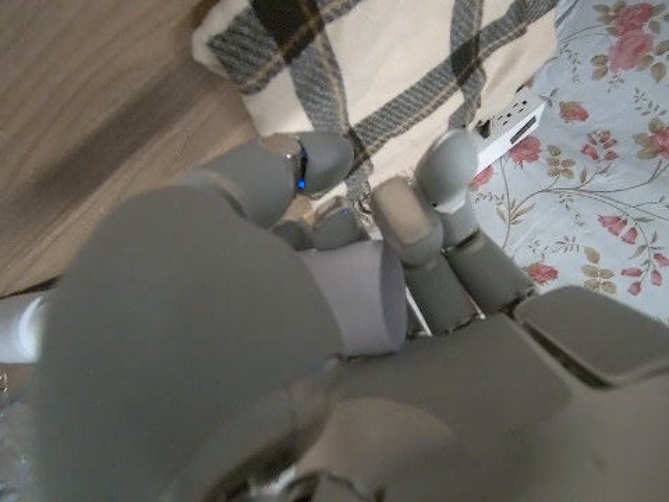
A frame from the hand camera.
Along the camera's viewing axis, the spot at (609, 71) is forty-seven centimetres out.
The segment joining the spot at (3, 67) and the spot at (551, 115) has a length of sixty-six centimetres.
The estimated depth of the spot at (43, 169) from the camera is twenty-five centimetres.
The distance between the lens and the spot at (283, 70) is twenty-three centimetres.
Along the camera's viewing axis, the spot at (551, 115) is fifty-one centimetres out.
